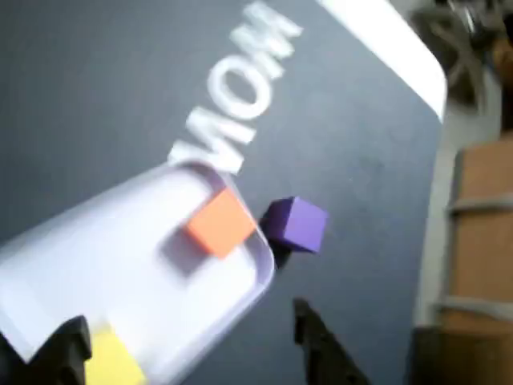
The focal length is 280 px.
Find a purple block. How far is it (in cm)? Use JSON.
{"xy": [295, 224], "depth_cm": 15.1}
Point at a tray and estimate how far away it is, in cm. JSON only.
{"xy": [96, 249], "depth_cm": 12.3}
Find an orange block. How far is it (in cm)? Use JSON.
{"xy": [219, 224], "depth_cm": 13.2}
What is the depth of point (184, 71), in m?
0.150
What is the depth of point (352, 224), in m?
0.198
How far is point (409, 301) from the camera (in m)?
0.220
